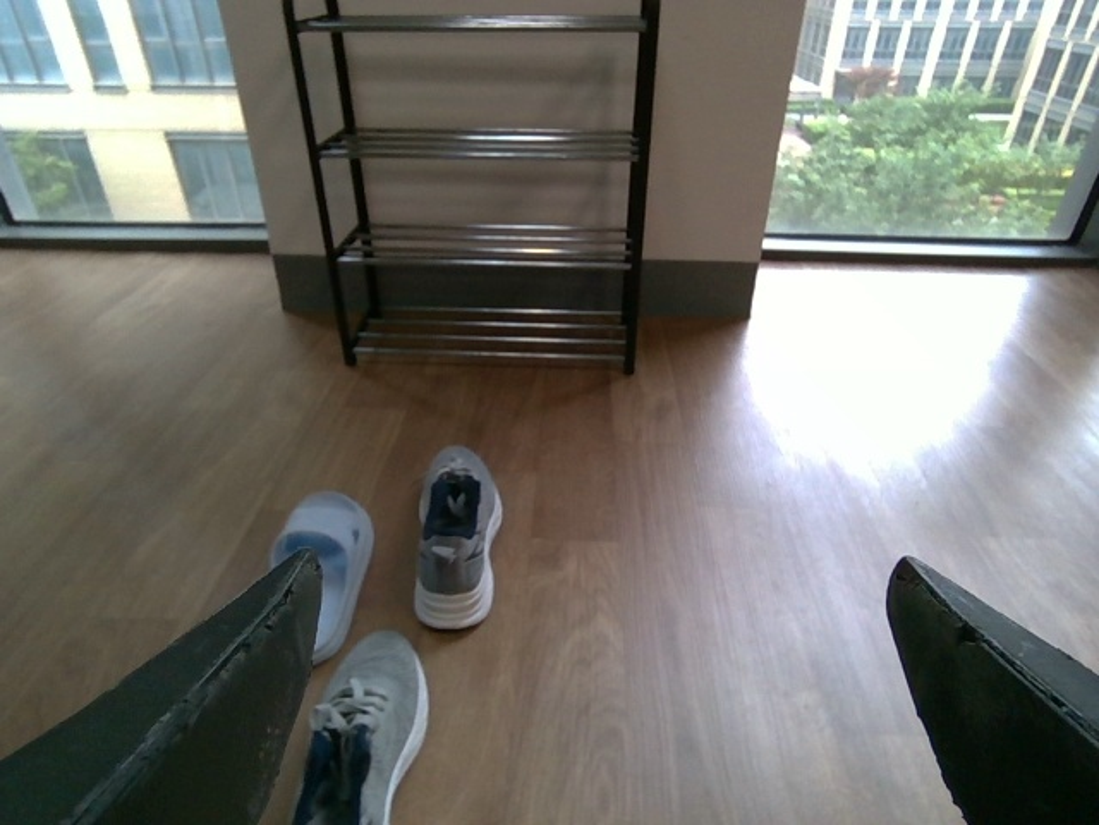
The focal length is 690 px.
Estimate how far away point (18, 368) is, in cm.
116.3
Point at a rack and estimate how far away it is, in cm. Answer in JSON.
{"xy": [390, 325], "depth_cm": 131.8}
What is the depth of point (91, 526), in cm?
83.7
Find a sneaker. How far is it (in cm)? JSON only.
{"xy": [368, 722], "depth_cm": 54.4}
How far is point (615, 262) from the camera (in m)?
1.22
